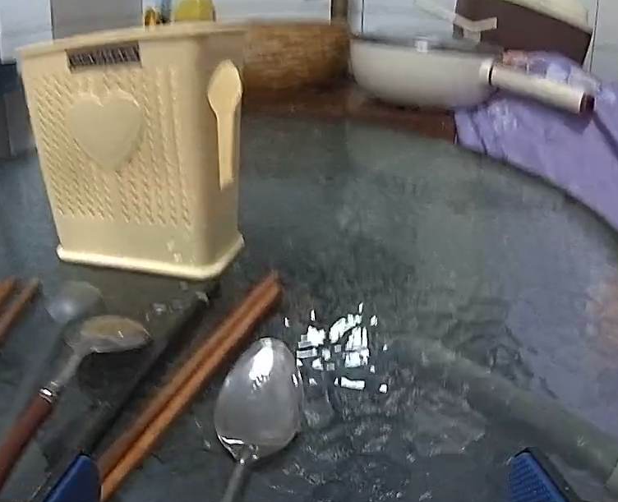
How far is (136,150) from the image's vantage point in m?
0.29

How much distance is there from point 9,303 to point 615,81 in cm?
137.5

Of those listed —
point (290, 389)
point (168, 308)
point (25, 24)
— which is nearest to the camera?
point (290, 389)

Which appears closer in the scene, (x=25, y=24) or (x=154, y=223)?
(x=154, y=223)

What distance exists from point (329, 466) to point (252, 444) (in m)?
0.03

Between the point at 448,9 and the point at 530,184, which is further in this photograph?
the point at 448,9

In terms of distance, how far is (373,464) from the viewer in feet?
0.63

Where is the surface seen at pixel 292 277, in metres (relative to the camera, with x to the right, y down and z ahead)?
(-0.011, 0.017, 0.327)

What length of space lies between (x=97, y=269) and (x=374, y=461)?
238mm

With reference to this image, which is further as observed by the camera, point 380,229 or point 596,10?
point 596,10

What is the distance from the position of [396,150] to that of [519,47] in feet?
1.68

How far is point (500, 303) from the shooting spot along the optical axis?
30.5 centimetres

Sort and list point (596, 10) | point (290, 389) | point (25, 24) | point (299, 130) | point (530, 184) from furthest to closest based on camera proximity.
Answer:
point (596, 10), point (25, 24), point (299, 130), point (530, 184), point (290, 389)

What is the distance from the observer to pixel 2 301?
286 millimetres

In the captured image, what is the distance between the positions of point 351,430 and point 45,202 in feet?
1.30

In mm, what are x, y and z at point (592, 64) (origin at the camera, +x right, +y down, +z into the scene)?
(726, -501, 1100)

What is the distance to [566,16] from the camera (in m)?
0.88

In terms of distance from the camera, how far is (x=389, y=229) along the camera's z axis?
1.304ft

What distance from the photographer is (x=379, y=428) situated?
0.21m

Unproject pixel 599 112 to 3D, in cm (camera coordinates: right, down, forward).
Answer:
(45.0, -22.8, 67.6)

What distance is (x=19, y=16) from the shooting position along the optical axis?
2.914 ft

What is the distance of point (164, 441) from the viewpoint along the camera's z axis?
0.646ft

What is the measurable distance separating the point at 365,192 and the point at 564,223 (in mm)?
193
